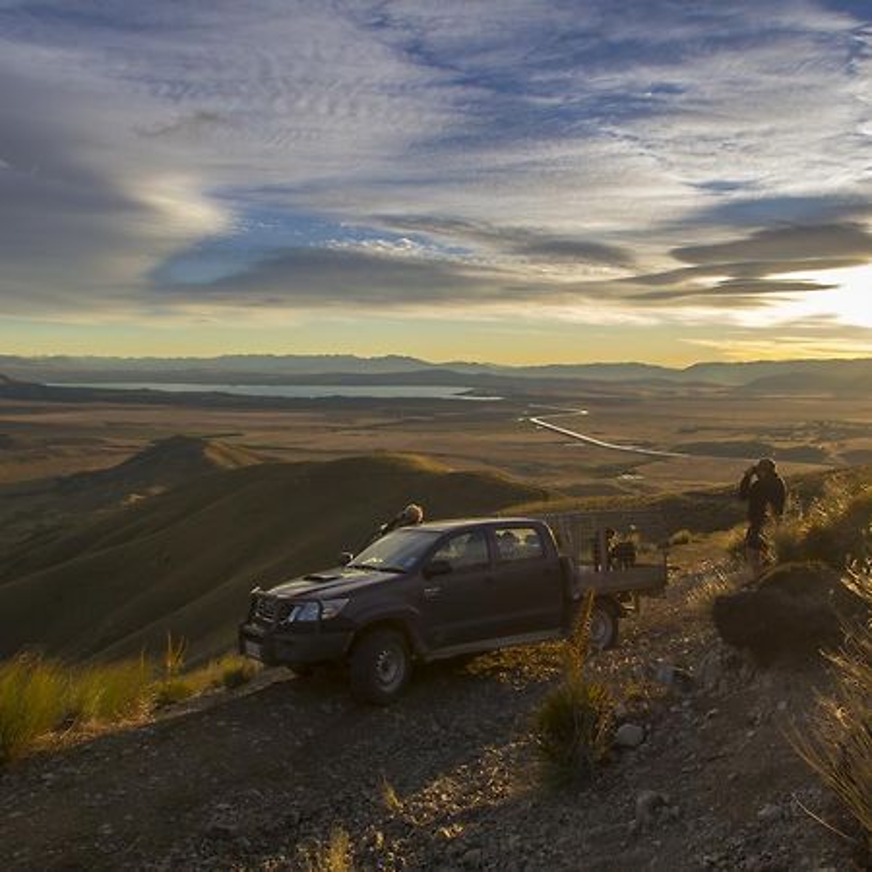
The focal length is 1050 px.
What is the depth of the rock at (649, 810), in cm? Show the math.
Opposite edges: (646, 790), (646, 826)
Physical span ≈ 24.4 cm
Span in the image = 826 - 790 = 36 px
Depth = focal length · physical span / span in the image = 1050 · 24.4 / 36 = 711.7 cm
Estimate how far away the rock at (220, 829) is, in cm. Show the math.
Opposite edges: (208, 829), (237, 832)
Physical span ≈ 22.4 cm
Span in the image = √((237 - 208)² + (832 - 829)²) = 29 px
Depth = focal length · physical span / span in the image = 1050 · 22.4 / 29 = 811.0 cm
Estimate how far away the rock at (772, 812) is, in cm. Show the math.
Opposite edges: (757, 812), (783, 812)
Physical span ≈ 16.6 cm
Span in the image = 783 - 757 = 26 px
Depth = focal length · physical span / span in the image = 1050 · 16.6 / 26 = 670.4 cm
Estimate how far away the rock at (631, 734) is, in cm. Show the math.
Opposite edges: (614, 735), (645, 735)
Physical span ≈ 25.4 cm
Span in the image = 645 - 614 = 31 px
Depth = focal length · physical span / span in the image = 1050 · 25.4 / 31 = 860.3 cm
